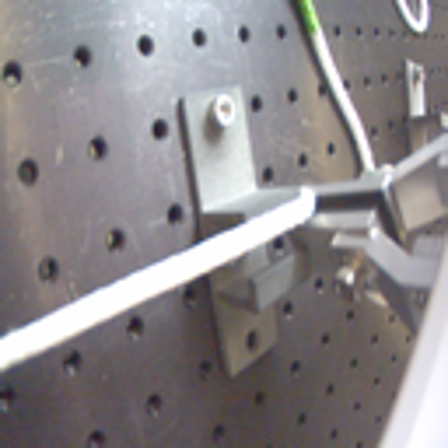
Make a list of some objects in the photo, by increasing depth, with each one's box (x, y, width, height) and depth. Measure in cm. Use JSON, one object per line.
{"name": "grey metal bracket", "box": [182, 88, 122, 286], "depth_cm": 12.7}
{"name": "metal bolt", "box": [210, 94, 24, 36], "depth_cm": 14.0}
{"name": "green and white cable", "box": [298, 0, 76, 172], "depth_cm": 18.9}

